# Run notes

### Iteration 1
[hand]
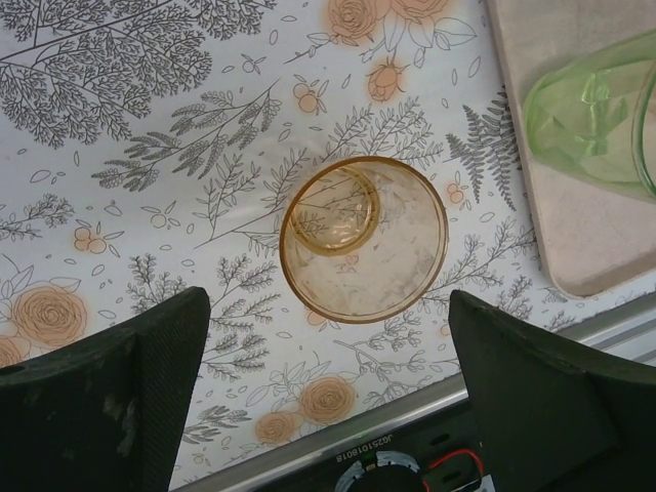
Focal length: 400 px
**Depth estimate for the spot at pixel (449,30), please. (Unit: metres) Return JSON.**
{"value_m": 0.23}

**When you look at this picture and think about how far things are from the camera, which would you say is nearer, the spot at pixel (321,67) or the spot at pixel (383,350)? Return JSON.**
{"value": "spot at pixel (321,67)"}

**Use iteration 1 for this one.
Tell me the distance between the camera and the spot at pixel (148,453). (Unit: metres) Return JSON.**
{"value_m": 0.10}


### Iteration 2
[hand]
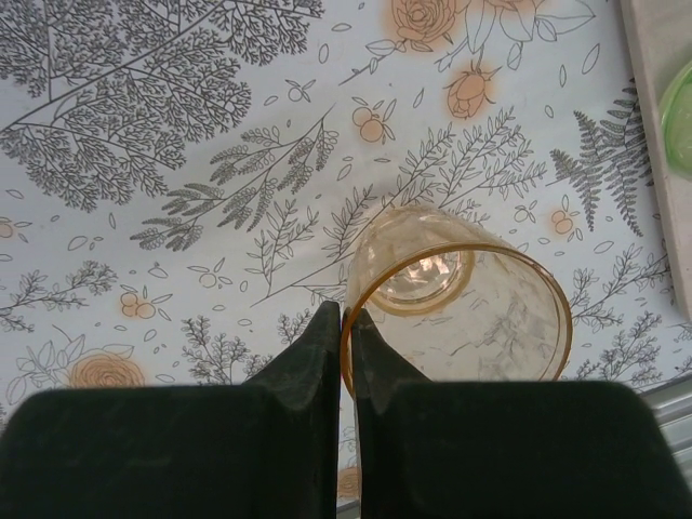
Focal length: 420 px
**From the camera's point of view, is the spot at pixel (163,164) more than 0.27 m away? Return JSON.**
{"value": false}

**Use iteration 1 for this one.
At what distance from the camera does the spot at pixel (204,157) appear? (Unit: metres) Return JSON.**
{"value_m": 0.22}

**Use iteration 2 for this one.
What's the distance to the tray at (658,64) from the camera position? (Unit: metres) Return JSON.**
{"value_m": 0.18}

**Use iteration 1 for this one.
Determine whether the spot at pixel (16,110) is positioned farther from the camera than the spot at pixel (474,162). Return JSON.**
{"value": false}

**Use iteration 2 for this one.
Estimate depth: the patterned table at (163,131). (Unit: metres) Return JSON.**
{"value_m": 0.18}

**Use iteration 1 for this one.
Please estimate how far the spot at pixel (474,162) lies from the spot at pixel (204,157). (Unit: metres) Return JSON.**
{"value_m": 0.16}

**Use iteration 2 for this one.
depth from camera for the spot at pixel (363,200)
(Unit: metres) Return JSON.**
{"value_m": 0.20}

